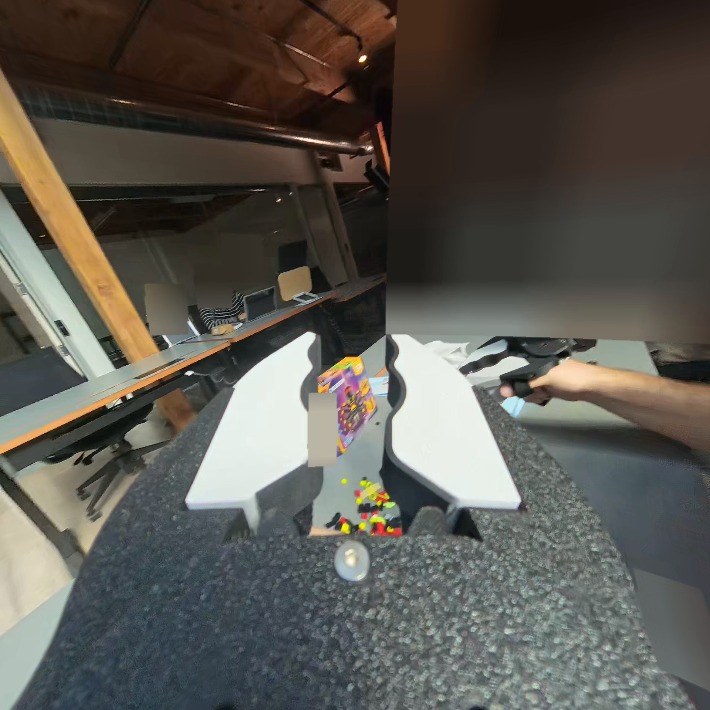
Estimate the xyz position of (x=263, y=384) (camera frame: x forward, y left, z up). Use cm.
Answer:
(9.3, 2.9, -0.9)

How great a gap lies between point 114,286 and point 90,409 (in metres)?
1.182

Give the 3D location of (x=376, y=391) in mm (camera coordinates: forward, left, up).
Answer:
(781, -57, -96)

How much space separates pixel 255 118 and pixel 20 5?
9.013ft

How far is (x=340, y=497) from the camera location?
0.481 m

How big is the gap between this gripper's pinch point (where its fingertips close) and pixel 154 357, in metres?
2.356

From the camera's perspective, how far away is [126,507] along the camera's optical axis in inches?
2.37

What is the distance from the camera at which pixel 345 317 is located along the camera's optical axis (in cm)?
415.6

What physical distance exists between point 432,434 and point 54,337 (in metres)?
3.964

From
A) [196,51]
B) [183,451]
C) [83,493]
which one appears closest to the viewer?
[183,451]

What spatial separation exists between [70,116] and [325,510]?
3507mm

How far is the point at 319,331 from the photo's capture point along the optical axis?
311.3 cm

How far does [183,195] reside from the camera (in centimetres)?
388.9

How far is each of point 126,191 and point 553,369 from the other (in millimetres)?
4524

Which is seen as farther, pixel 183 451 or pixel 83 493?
pixel 83 493

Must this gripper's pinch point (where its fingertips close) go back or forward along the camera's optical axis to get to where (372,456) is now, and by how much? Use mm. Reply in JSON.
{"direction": "forward", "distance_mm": 414}

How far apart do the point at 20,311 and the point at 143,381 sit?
2.448 meters

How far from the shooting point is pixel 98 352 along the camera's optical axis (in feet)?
10.073

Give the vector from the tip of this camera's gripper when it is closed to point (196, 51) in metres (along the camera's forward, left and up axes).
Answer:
(2.718, 1.525, 2.905)

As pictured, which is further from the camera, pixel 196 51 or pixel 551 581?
pixel 196 51

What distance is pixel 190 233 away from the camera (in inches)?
155.96

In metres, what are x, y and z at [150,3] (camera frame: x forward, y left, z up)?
(2.403, 1.648, 2.832)

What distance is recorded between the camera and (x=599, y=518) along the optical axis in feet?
1.136

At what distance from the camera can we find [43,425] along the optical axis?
4.027 ft

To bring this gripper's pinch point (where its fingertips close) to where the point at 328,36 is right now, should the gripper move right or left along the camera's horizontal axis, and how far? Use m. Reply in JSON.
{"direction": "left", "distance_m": 0.305}

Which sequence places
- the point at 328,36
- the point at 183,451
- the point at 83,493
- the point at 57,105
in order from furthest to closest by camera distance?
the point at 328,36, the point at 57,105, the point at 83,493, the point at 183,451

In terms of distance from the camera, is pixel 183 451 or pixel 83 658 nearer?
pixel 83 658
